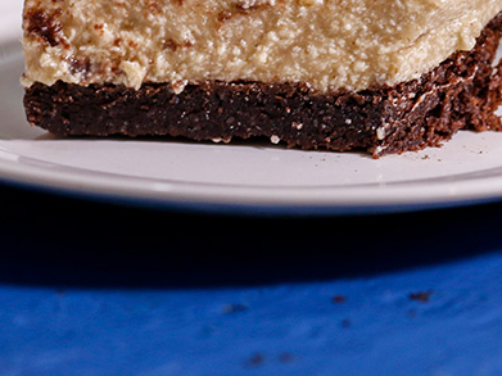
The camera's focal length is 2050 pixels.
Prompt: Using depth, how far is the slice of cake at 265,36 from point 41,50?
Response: 43 millimeters

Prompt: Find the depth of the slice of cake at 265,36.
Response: 391 millimeters

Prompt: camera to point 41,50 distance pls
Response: 391 millimeters

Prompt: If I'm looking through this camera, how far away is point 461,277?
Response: 366 millimeters

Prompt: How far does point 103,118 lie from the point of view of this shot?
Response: 394 millimeters

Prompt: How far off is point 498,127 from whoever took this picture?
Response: 402 millimeters

